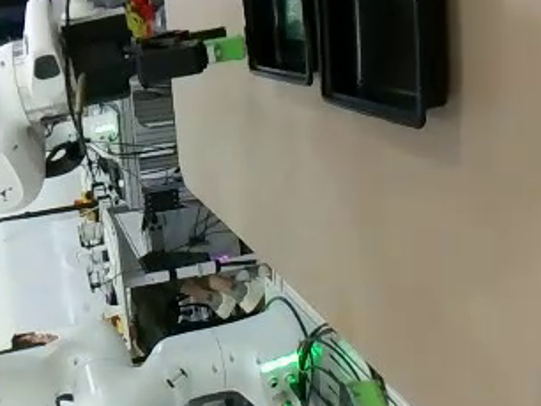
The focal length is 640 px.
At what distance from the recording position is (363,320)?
1.878 ft

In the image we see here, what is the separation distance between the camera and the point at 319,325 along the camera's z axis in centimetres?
101.9

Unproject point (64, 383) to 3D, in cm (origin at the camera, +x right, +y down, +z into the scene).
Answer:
(-31.8, 28.3, 93.5)

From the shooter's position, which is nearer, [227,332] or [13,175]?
[13,175]

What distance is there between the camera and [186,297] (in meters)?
3.136

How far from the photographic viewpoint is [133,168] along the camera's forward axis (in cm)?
256.8

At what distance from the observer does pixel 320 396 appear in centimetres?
101.3

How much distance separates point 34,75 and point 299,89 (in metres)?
0.252

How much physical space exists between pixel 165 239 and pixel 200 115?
238.3cm

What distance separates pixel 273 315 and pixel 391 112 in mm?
715

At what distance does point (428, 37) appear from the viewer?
389 millimetres

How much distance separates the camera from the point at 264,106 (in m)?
0.709

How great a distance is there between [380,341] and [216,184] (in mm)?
438

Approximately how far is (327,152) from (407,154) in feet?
0.423

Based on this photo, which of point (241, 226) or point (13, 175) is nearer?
point (13, 175)

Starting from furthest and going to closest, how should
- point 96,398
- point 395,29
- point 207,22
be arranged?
point 96,398
point 207,22
point 395,29

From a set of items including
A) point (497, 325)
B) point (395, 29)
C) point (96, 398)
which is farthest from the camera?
point (96, 398)

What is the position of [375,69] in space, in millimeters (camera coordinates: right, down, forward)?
(82, -103, 485)

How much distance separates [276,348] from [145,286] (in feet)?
6.605

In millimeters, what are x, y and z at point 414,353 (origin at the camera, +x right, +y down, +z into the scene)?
(117, 118, 495)

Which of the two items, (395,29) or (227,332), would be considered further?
(227,332)

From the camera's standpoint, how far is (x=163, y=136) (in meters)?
2.729

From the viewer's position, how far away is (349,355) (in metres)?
0.924
